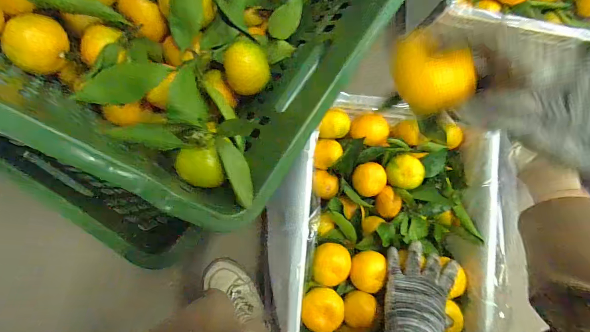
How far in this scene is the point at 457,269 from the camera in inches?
18.46

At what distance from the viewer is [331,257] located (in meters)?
0.46

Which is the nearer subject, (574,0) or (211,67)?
(211,67)

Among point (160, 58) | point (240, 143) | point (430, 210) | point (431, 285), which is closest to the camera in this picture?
point (240, 143)

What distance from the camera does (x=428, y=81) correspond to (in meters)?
0.24

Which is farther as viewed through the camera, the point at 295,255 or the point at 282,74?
the point at 295,255

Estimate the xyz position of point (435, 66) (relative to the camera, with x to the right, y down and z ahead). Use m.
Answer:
(0.106, -0.075, 0.234)

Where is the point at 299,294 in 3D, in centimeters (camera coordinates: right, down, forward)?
(0.7, 18.5, 44.8)

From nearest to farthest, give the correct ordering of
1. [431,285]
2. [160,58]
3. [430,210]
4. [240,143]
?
[240,143] < [160,58] < [431,285] < [430,210]

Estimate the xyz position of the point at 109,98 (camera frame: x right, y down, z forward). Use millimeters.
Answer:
(-209, -75, 348)

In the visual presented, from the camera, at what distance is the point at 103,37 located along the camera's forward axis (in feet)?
1.12

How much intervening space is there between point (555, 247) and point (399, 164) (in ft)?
0.98

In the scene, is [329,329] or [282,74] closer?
[282,74]

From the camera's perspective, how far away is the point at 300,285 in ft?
1.48

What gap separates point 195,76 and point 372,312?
1.336 ft

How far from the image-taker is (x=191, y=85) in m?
0.35

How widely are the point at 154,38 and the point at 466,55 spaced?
329 mm

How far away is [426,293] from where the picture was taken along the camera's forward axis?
430mm

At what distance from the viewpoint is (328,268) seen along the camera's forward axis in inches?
18.10

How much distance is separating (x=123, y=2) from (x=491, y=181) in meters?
0.55

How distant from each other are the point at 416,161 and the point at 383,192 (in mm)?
73

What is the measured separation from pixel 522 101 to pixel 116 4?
1.328 feet

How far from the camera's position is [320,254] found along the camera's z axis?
1.540 ft
